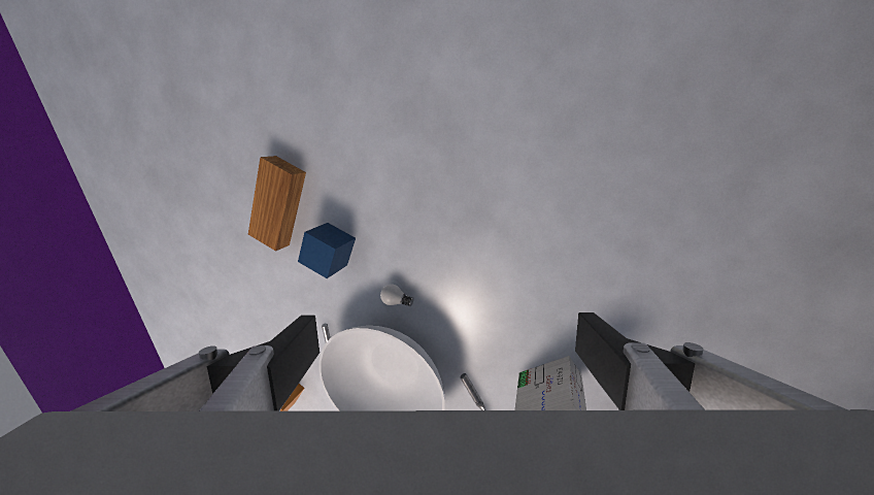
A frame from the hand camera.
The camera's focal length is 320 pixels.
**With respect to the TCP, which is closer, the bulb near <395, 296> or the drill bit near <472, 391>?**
the bulb

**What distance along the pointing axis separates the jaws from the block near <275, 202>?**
25.1 cm

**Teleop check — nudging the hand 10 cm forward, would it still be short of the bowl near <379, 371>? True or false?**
true

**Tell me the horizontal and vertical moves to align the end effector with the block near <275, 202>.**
19.5 cm to the left / 2.6 cm up

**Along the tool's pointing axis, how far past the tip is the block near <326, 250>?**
21.6 cm

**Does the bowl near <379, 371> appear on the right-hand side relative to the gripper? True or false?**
false

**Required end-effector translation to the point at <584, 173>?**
12.3 cm to the right / 6.0 cm up / 17.3 cm forward

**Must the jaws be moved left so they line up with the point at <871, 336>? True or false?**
false

